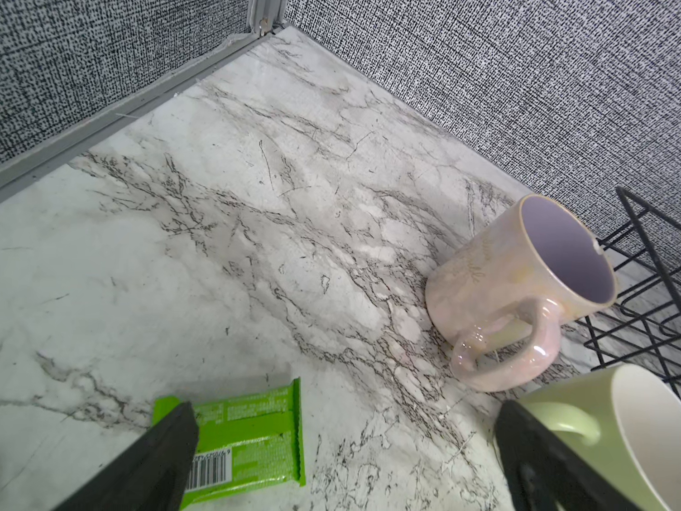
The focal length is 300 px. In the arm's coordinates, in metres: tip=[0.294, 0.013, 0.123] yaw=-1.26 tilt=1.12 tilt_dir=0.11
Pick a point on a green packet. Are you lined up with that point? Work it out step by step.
Green packet: at (251, 441)
Where the gripper would land if lowered straight down: (269, 448)
Offset right in the picture ≈ -0.010 m
Offset up in the picture ≈ 0.003 m
Picture right, in the arm's axes = (cos(yaw), sin(yaw)) = (cos(-1.26), sin(-1.26)) = (0.306, -0.952)
Picture up, in the arm's axes = (-sin(yaw), cos(yaw)) = (0.952, 0.306)
Move = offset right × picture right + offset up × picture up = -0.010 × (0.306, -0.952) + 0.003 × (0.952, 0.306) = (0.000, 0.010) m
Goal = tip + move = (0.294, 0.013) + (0.000, 0.010) = (0.294, 0.023) m
Distance to move = √(0.000² + 0.010²) = 0.010 m
Lined up (within 0.02 m)? 0.010 < 0.02, so yes
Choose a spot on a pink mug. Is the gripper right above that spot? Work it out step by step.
Pink mug: at (529, 277)
Where the gripper would land if lowered straight down: (269, 448)
Offset right in the picture ≈ 0.137 m
Offset up in the picture ≈ 0.085 m
Picture right, in the arm's axes = (cos(yaw), sin(yaw)) = (cos(-1.26), sin(-1.26)) = (0.306, -0.952)
Picture up, in the arm's axes = (-sin(yaw), cos(yaw)) = (0.952, 0.306)
Move = offset right × picture right + offset up × picture up = 0.137 × (0.306, -0.952) + 0.085 × (0.952, 0.306) = (0.123, -0.104) m
Goal = tip + move = (0.294, 0.013) + (0.123, -0.104) = (0.417, -0.091) m
Distance to move = √(0.123² + (-0.104)²) = 0.161 m
Lined up (within 0.02 m)? 0.161 ≥ 0.02, so no
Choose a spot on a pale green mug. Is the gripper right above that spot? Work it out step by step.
Pale green mug: at (613, 412)
Where the gripper would land if lowered straight down: (269, 448)
Offset right in the picture ≈ 0.169 m
Offset up in the picture ≈ 0.014 m
Picture right, in the arm's axes = (cos(yaw), sin(yaw)) = (cos(-1.26), sin(-1.26)) = (0.306, -0.952)
Picture up, in the arm's axes = (-sin(yaw), cos(yaw)) = (0.952, 0.306)
Move = offset right × picture right + offset up × picture up = 0.169 × (0.306, -0.952) + 0.014 × (0.952, 0.306) = (0.065, -0.157) m
Goal = tip + move = (0.294, 0.013) + (0.065, -0.157) = (0.359, -0.144) m
Distance to move = √(0.065² + (-0.157)²) = 0.170 m
Lined up (within 0.02 m)? 0.170 ≥ 0.02, so no
